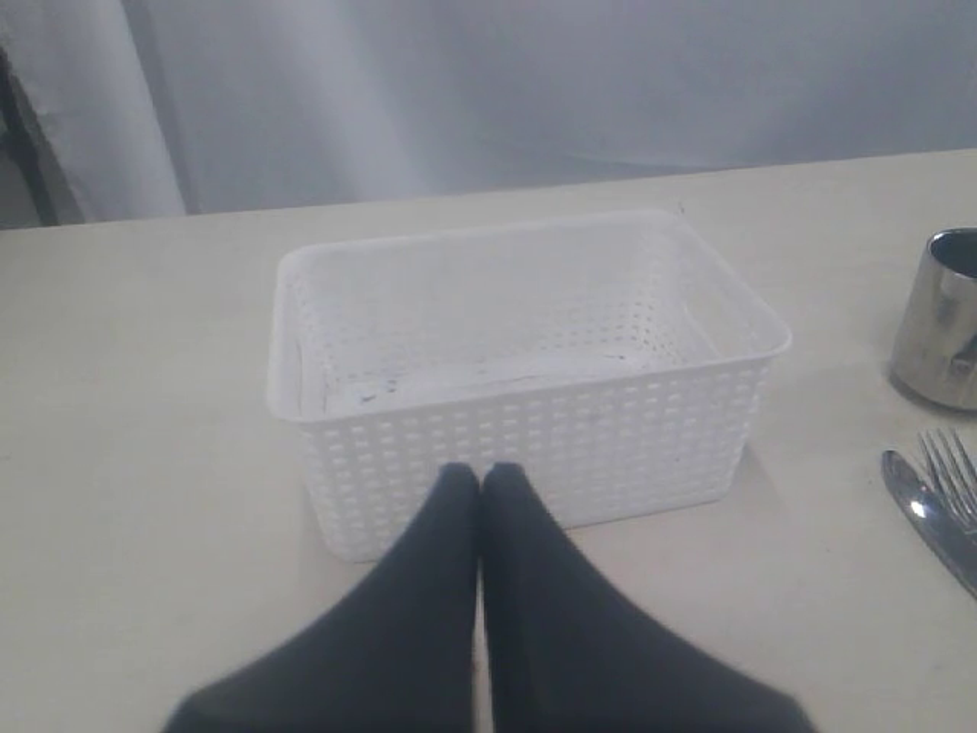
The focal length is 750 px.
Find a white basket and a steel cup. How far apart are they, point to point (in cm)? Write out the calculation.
White basket: at (519, 428), depth ≈ 30.1 cm
Steel cup: at (944, 319), depth ≈ 38.1 cm
Offset in the image plane ≈ 22.1 cm
Depth offset = 38.1 − 30.1 = 8.0 cm
Total distance = √(offset in the image plane² + depth offset²) = √(22.1² + 8.0²) = 23.5 cm
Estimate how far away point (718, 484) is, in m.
0.351
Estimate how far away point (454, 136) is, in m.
0.779
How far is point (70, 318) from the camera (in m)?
0.534
